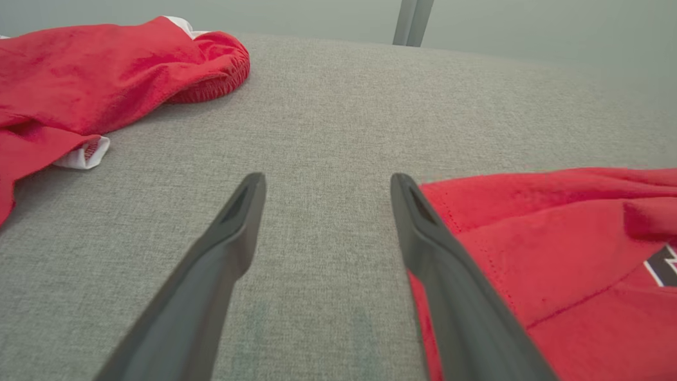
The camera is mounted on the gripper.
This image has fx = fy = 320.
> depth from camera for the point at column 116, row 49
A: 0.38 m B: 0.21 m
B: 0.21 m
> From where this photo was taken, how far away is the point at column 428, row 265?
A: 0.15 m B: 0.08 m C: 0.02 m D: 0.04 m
B: 0.08 m
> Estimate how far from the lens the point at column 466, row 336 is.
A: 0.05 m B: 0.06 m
B: 0.06 m
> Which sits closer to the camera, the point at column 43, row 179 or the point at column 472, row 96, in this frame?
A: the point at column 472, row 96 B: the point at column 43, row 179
B: the point at column 43, row 179
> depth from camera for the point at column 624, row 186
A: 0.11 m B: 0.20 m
B: 0.20 m
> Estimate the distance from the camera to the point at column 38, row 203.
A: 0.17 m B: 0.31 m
A: 0.17 m
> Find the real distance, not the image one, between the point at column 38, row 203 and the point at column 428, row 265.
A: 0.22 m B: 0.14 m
A: 0.22 m
